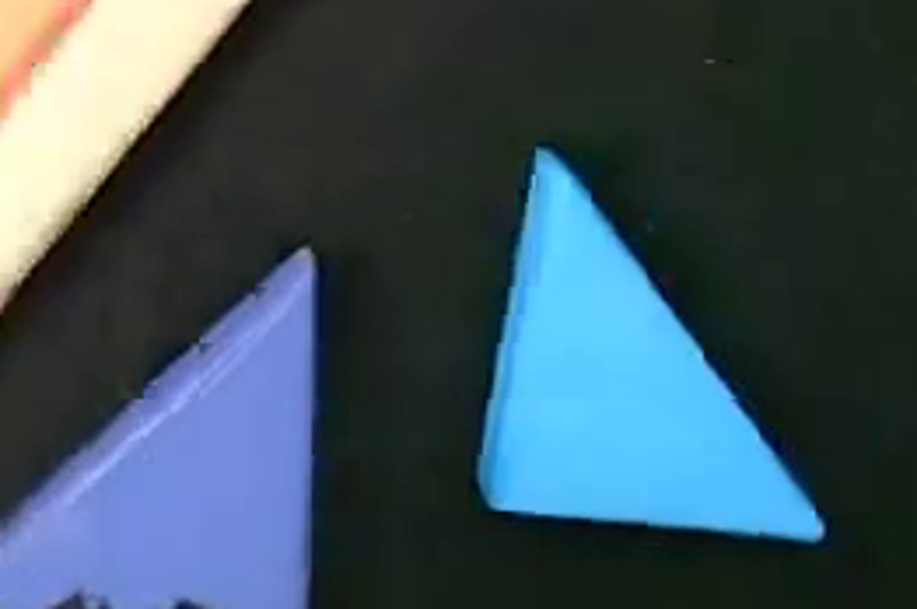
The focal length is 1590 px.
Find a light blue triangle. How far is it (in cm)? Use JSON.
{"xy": [624, 397], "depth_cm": 15.1}
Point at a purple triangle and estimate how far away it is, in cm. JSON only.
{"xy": [190, 474], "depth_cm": 15.5}
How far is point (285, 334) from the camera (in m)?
0.150
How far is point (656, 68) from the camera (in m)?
0.148
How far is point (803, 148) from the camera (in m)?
0.151
